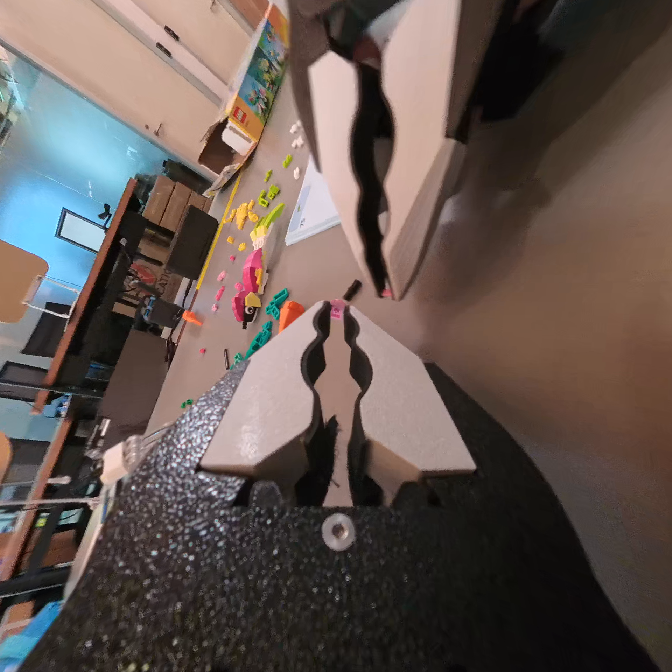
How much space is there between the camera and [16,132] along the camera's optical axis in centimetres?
266.9

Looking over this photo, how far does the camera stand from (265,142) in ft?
1.619

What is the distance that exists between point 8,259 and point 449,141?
184.0 cm

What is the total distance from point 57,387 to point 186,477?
5.781ft

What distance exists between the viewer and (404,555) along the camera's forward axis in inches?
1.84

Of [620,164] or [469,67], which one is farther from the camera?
[620,164]

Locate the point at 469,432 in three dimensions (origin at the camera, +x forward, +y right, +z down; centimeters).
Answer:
(7.2, 3.4, 2.5)

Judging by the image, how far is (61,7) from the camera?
276.7 cm

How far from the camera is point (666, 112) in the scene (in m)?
0.100

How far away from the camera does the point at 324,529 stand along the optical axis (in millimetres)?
51

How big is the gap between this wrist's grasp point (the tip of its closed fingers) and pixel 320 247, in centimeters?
11.2

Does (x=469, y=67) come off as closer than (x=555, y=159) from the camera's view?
Yes

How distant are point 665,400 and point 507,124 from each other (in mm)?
145

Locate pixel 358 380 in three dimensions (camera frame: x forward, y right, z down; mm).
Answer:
(107, 9, 17)

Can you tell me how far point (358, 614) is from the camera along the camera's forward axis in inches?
1.61

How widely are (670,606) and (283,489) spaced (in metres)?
0.099

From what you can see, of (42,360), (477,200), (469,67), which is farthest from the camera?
(42,360)

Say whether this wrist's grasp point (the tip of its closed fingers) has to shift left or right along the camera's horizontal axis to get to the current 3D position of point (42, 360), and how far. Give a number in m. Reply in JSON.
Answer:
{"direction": "left", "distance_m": 2.750}

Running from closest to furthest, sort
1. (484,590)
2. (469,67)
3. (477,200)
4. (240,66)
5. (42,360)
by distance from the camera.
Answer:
(484,590)
(469,67)
(477,200)
(240,66)
(42,360)

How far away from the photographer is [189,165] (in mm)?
3541

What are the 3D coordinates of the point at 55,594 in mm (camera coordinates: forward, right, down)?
(632, -630, 580)

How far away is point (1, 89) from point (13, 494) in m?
3.526

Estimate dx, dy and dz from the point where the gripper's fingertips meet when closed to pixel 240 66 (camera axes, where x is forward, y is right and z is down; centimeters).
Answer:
(40.5, -18.8, -51.8)

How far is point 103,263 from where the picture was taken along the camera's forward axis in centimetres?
138.7

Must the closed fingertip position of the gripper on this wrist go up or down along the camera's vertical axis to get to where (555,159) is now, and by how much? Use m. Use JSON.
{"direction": "up", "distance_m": 0.062}

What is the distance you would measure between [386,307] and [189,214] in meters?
0.507
